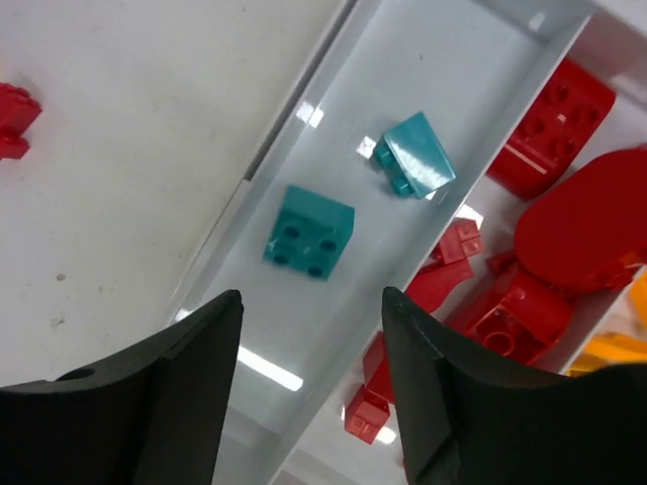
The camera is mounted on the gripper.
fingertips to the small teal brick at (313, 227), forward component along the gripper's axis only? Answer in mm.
34
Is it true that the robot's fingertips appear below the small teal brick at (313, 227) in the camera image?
yes
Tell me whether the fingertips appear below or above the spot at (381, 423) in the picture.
above
